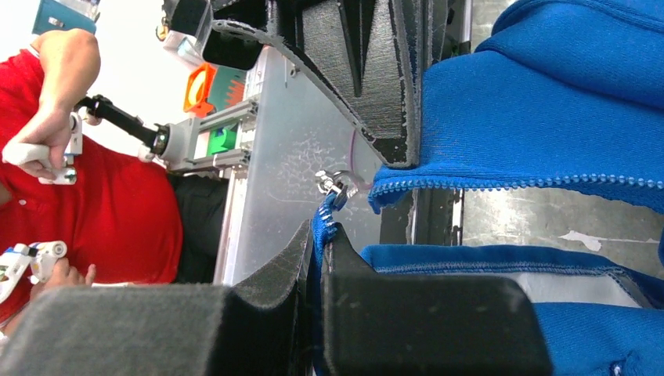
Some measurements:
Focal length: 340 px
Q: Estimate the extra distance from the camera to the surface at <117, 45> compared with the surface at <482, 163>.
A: approx. 2.139 m
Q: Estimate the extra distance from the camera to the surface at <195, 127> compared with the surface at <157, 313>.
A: approx. 0.931 m
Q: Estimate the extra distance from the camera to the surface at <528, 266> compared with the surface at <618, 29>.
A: approx. 0.118 m
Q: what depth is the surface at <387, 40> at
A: approx. 0.125 m
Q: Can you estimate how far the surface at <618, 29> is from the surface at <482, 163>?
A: approx. 0.067 m
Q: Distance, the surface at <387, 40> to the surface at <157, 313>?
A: approx. 0.120 m
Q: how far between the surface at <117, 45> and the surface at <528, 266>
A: approx. 2.775 m
